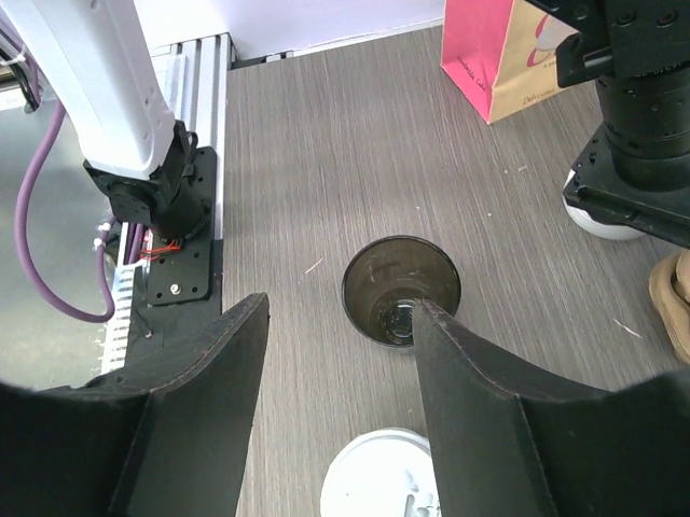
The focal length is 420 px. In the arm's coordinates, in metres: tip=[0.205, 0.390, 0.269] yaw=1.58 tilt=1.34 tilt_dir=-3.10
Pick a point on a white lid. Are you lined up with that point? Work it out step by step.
White lid: at (380, 476)
Spot straight below the gripper: (382, 404)
Error right in the picture ≈ 0.003 m
Error up in the picture ≈ -0.056 m
Picture right, in the arm's axes = (cos(yaw), sin(yaw)) = (cos(1.58), sin(1.58)) = (-0.009, 1.000)
Picture up, in the arm's axes = (-sin(yaw), cos(yaw)) = (-1.000, -0.009)
Move = error right · picture right + error up · picture up = 0.003 · (-0.009, 1.000) + (-0.056) · (-1.000, -0.009) = (0.056, 0.004) m
Target = tip + move = (0.205, 0.390) + (0.056, 0.004) = (0.261, 0.394) m
Length of the move = √(0.056² + 0.004²) = 0.056 m
Lined up (within 0.02 m)? 0.056 ≥ 0.02, so no
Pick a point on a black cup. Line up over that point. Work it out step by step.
Black cup: at (401, 269)
Spot straight below the gripper: (382, 404)
Error right in the picture ≈ 0.023 m
Error up in the picture ≈ 0.105 m
Picture right, in the arm's axes = (cos(yaw), sin(yaw)) = (cos(1.58), sin(1.58)) = (-0.009, 1.000)
Picture up, in the arm's axes = (-sin(yaw), cos(yaw)) = (-1.000, -0.009)
Move = error right · picture right + error up · picture up = 0.023 · (-0.009, 1.000) + 0.105 · (-1.000, -0.009) = (-0.105, 0.022) m
Target = tip + move = (0.205, 0.390) + (-0.105, 0.022) = (0.100, 0.412) m
Length of the move = √((-0.105)² + 0.022²) = 0.107 m
Already lined up (within 0.02 m)? 0.107 ≥ 0.02, so no
